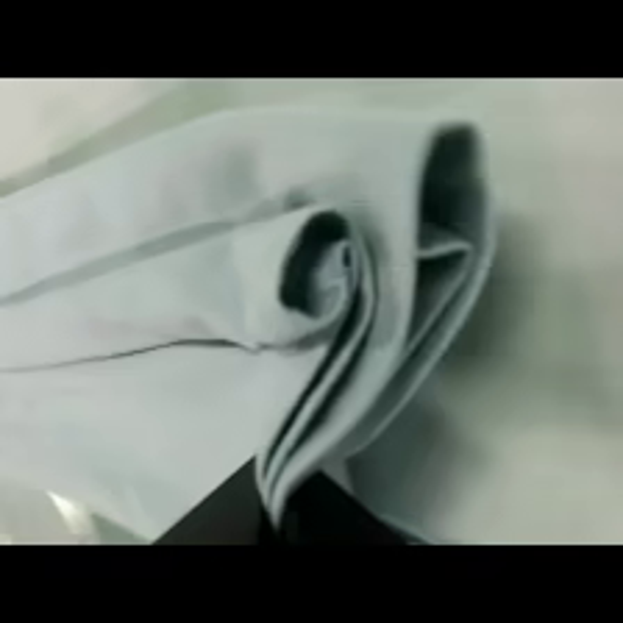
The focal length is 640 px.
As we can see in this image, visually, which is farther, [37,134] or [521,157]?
[37,134]

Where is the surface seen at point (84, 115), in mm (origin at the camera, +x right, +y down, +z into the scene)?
(-73, -91, 252)

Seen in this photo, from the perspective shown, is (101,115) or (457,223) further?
(101,115)

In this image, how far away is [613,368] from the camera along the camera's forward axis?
148 mm

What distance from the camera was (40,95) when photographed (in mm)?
267

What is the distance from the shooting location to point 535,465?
0.172m

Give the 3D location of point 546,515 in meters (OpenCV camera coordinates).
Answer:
(0.075, 0.046, 0.174)

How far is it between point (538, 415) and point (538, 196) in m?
0.057

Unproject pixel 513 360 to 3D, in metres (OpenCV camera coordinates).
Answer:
(0.063, 0.004, 0.165)

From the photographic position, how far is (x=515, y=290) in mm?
157

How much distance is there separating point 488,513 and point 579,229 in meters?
0.092

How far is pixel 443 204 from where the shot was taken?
0.172 m

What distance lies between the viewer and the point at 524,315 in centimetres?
15.8

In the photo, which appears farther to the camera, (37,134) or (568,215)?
(37,134)

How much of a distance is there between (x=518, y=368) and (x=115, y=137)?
0.557 ft

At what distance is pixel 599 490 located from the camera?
6.35 inches

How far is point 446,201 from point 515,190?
0.084 ft

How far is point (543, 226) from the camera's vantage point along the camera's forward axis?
14.6 cm

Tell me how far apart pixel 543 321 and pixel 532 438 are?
0.034 m

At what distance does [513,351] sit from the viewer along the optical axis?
0.164 meters

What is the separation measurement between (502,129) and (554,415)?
0.236 feet
